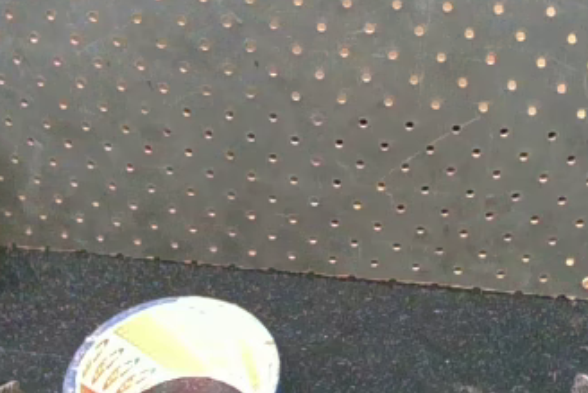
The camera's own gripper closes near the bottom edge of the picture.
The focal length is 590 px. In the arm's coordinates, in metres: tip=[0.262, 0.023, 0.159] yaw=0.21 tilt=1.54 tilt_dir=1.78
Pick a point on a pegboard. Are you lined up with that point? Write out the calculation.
Pegboard: pixel (488, 85)
Going straight down, the gripper lands: below the image
Gap right in the image ≈ 0.099 m
Gap up in the image ≈ 0.235 m
Image right, in the arm's axes = (cos(yaw), sin(yaw)) = (cos(0.21), sin(0.21)) = (0.978, 0.208)
Image up, in the arm's axes = (-sin(yaw), cos(yaw)) = (-0.208, 0.978)
Move = gap right * image right + gap up * image up = 0.099 * (0.978, 0.208) + 0.235 * (-0.208, 0.978) = (0.048, 0.250) m
New position = tip + move = (0.262, 0.023) + (0.048, 0.250) = (0.310, 0.273) m
Distance to move = sqrt(0.048^2 + 0.250^2) = 0.255 m
Lined up (within 0.02 m)? 0.255 >= 0.02, so no
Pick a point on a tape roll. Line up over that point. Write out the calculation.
Tape roll: pixel (174, 370)
Going straight down, the gripper lands: below the image
Gap right in the image ≈ -0.062 m
Gap up in the image ≈ 0.142 m
Image right, in the arm's axes = (cos(yaw), sin(yaw)) = (cos(0.21), sin(0.21)) = (0.978, 0.208)
Image up, in the arm's axes = (-sin(yaw), cos(yaw)) = (-0.208, 0.978)
Move = gap right * image right + gap up * image up = -0.062 * (0.978, 0.208) + 0.142 * (-0.208, 0.978) = (-0.090, 0.126) m
New position = tip + move = (0.262, 0.023) + (-0.090, 0.126) = (0.172, 0.149) m
Distance to move = sqrt((-0.090)^2 + 0.126^2) = 0.155 m
Lined up already (within 0.02 m)? 0.155 >= 0.02, so no
